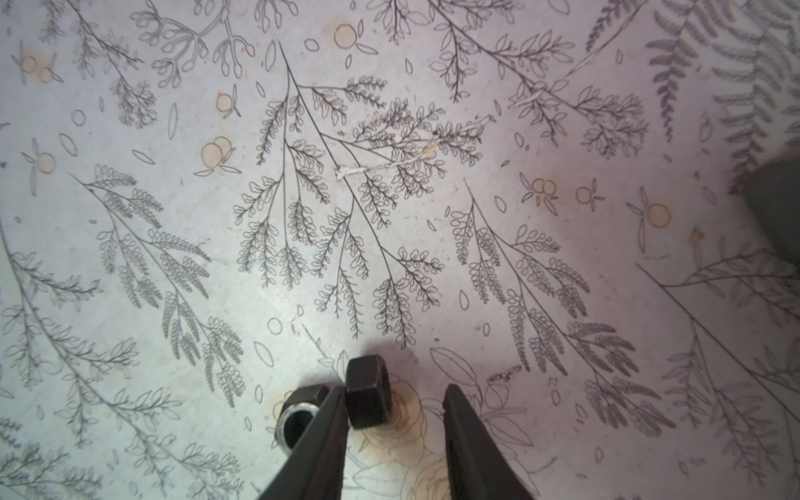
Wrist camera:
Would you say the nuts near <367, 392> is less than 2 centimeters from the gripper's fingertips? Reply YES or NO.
YES

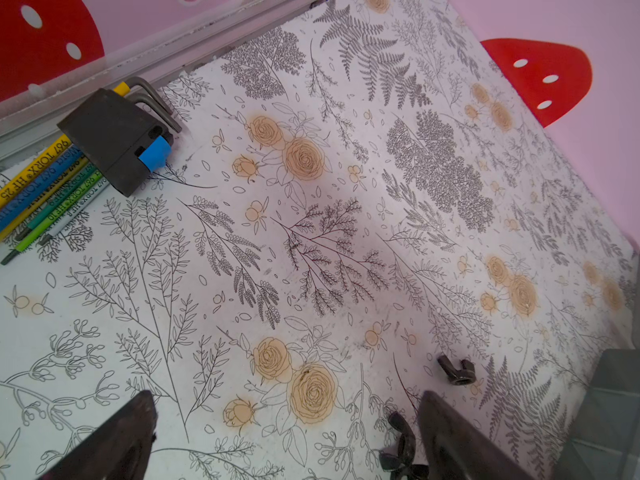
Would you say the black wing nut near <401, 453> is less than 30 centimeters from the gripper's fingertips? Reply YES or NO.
YES

